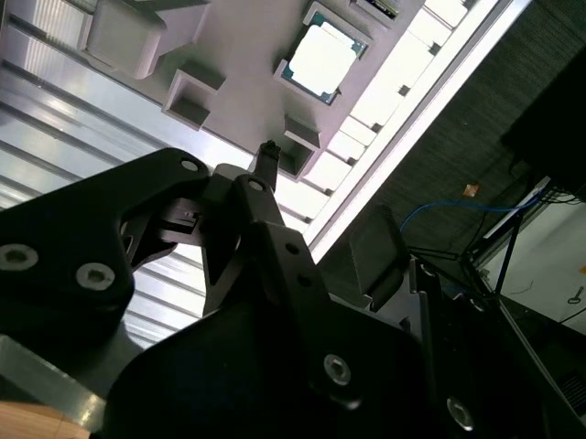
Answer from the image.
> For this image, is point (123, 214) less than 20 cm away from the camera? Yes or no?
yes
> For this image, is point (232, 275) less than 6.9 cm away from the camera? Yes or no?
no
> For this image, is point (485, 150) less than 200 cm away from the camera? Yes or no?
yes
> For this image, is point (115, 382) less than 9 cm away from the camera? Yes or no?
yes
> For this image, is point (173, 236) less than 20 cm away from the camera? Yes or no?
yes
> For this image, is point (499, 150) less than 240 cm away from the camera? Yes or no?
yes
